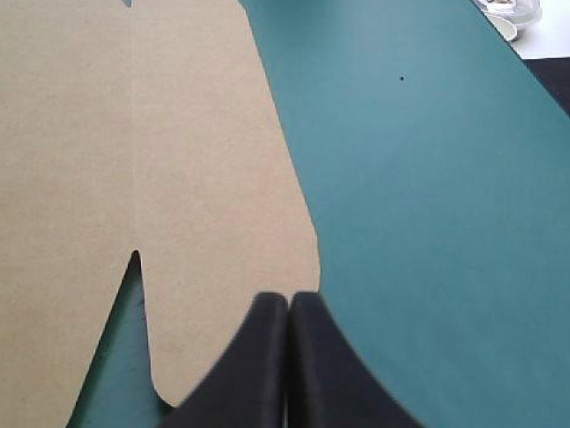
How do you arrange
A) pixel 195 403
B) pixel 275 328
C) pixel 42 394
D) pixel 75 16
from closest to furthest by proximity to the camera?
pixel 195 403 < pixel 275 328 < pixel 42 394 < pixel 75 16

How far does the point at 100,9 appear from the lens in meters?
0.52

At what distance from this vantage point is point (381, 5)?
567 mm

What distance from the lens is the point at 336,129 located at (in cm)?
42.5

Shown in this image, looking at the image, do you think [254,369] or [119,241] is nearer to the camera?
[254,369]

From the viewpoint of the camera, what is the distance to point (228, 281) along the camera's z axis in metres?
0.32

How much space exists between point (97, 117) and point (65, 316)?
0.17m

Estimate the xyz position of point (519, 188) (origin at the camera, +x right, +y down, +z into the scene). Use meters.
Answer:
(0.155, -0.017, 0.397)

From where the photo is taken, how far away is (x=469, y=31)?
54.5cm

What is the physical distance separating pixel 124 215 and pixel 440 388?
196 mm

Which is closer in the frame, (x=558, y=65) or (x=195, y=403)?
(x=195, y=403)

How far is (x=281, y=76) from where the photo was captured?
1.534 ft

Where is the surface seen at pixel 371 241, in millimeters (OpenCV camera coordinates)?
(51, 16, 353)

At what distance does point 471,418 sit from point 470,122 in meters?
0.24

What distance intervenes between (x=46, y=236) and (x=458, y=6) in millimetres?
446

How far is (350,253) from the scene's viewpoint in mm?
345

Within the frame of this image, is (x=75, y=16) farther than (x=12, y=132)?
Yes

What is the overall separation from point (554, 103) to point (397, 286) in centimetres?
24.4

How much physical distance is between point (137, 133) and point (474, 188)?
22.8cm

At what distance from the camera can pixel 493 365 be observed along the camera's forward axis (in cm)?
30.2

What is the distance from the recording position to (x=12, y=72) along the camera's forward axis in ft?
1.45

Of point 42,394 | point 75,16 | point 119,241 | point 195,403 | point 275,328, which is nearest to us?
point 195,403

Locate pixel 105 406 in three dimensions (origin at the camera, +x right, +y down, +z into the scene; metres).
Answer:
(-0.080, 0.085, 0.271)
